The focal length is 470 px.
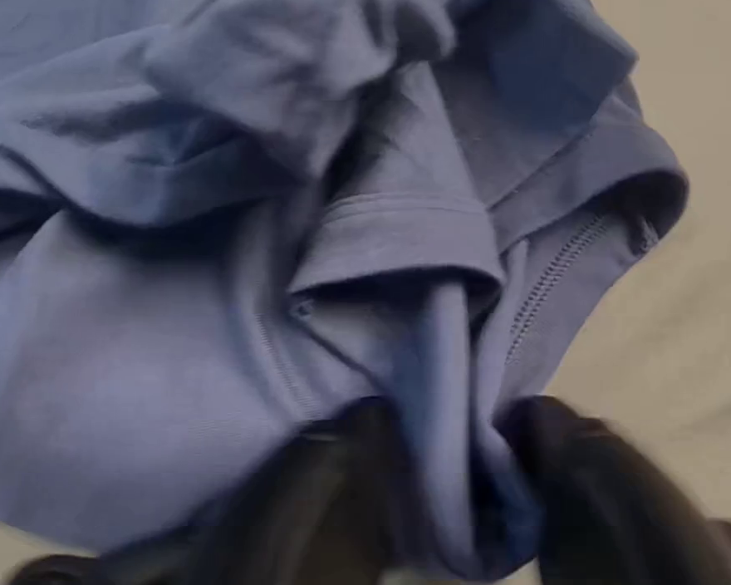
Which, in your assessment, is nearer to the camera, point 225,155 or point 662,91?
point 225,155

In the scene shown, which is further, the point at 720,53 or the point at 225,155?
the point at 720,53

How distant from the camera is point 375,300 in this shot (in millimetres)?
111

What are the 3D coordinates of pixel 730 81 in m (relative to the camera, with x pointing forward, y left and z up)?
(0.127, -0.134, 0.075)

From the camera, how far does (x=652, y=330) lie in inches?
4.26

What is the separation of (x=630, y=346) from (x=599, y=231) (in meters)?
0.032

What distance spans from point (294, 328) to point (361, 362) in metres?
0.018

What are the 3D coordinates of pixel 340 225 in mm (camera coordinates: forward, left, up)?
(103, 6, 14)

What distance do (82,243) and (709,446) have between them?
0.177m

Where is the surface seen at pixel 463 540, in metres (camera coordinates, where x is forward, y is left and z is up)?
(0.090, -0.018, -0.052)

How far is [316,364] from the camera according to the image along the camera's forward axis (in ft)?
0.361

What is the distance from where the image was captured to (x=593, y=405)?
0.106 metres

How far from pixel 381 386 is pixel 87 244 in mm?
89

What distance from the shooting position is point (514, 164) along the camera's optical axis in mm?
117

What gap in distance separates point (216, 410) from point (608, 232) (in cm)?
10.9

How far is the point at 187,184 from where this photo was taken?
0.360 feet

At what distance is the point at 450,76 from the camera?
0.120m

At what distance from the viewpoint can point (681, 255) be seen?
0.113 meters

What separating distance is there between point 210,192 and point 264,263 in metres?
0.021

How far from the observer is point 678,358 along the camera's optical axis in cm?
10.5

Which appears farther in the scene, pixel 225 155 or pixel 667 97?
pixel 667 97
